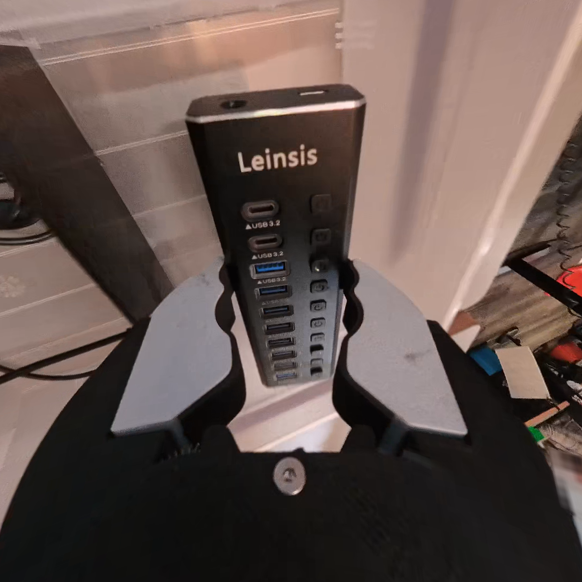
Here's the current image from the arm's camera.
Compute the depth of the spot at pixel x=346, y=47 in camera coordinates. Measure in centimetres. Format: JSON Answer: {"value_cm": 14.0}
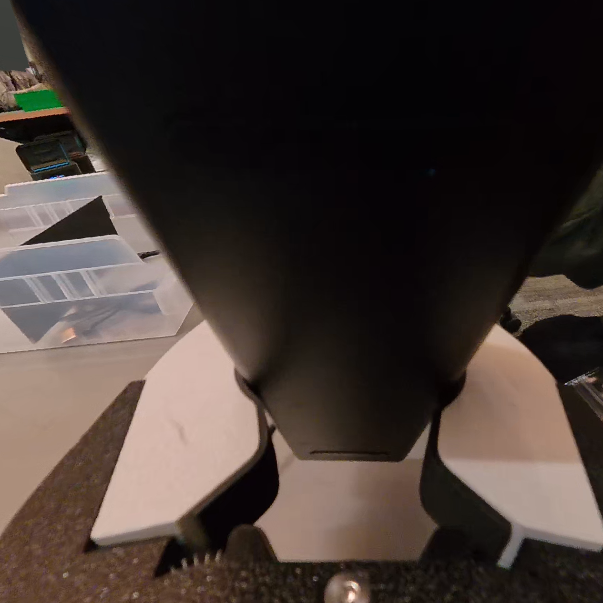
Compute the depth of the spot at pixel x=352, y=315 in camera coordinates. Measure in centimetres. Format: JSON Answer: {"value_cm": 6.1}
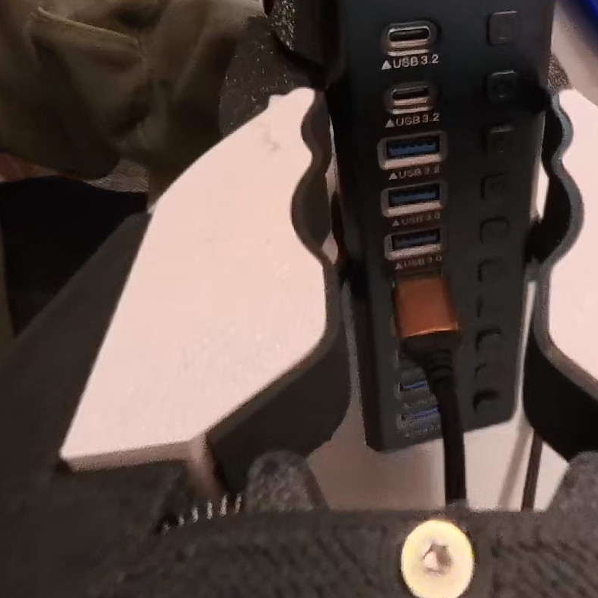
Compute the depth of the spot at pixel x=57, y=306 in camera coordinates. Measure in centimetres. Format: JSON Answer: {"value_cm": 8.8}
